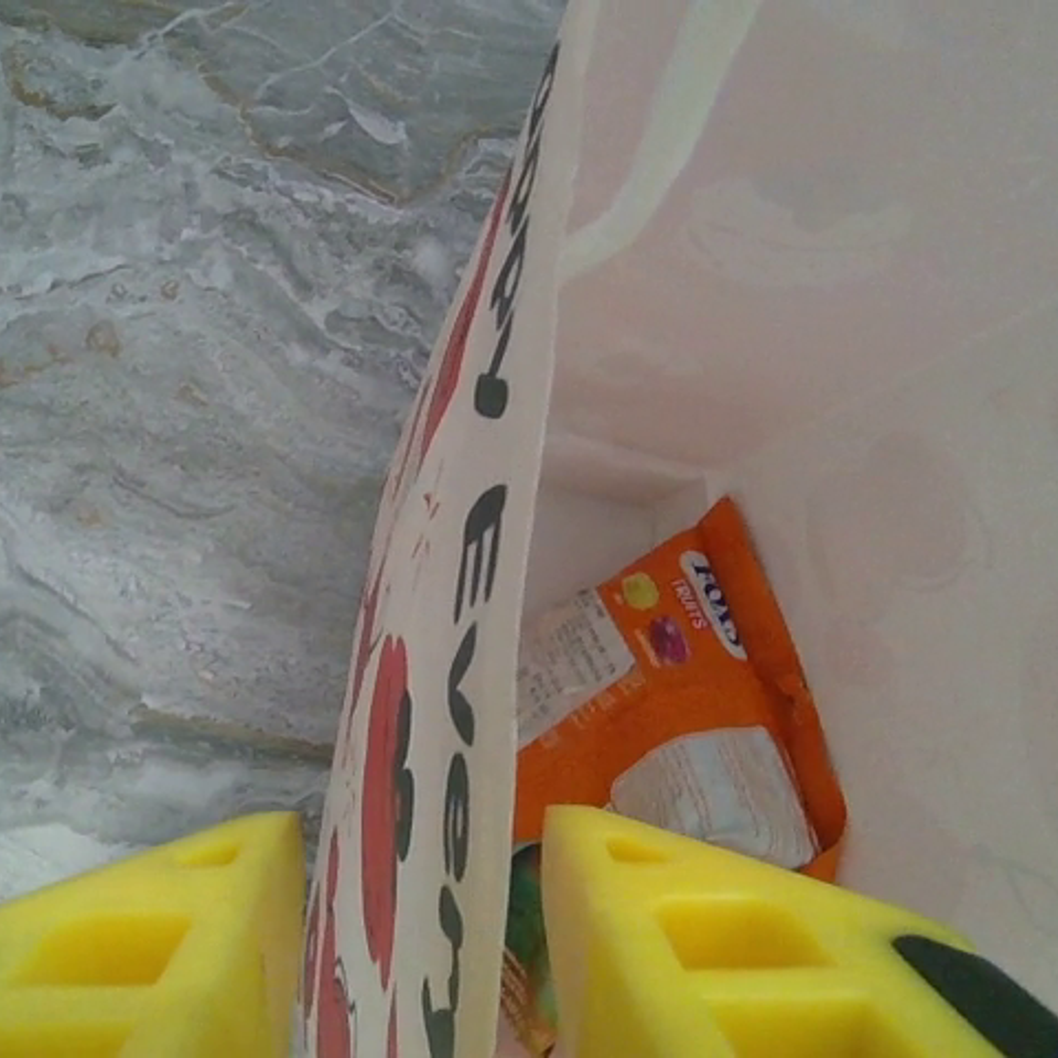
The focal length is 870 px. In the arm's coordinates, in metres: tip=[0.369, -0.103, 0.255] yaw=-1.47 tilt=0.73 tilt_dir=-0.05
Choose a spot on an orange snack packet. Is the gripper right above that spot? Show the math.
Orange snack packet: at (682, 706)
Spot straight below the gripper: (336, 797)
Offset right in the picture ≈ 0.100 m
Offset up in the picture ≈ 0.027 m
Picture right, in the arm's axes = (cos(yaw), sin(yaw)) = (cos(-1.47), sin(-1.47)) = (0.101, -0.995)
Picture up, in the arm's axes = (-sin(yaw), cos(yaw)) = (0.995, 0.101)
Move = offset right × picture right + offset up × picture up = 0.100 × (0.101, -0.995) + 0.027 × (0.995, 0.101) = (0.037, -0.097) m
Goal = tip + move = (0.369, -0.103) + (0.037, -0.097) = (0.406, -0.200) m
Distance to move = √(0.037² + (-0.097)²) = 0.104 m
Lined up (within 0.02 m)? 0.104 ≥ 0.02, so no
